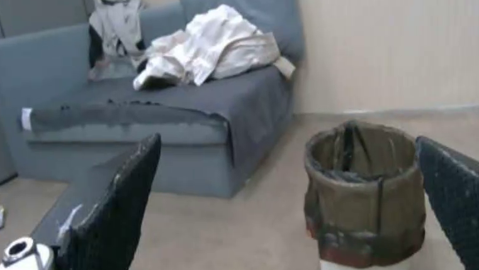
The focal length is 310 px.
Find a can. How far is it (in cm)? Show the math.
Position in the image: (365, 216)
Endpoints: (304, 217), (425, 217)
Apparent size = 425 - 304 = 121 px
Actual size ≈ 24.2 cm
Distance from the camera = focal length * actual size / apparent size = 310 * 24.2 / 121 = 62.0 cm
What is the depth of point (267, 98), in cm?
130.9
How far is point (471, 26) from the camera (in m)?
1.387
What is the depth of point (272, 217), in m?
1.032
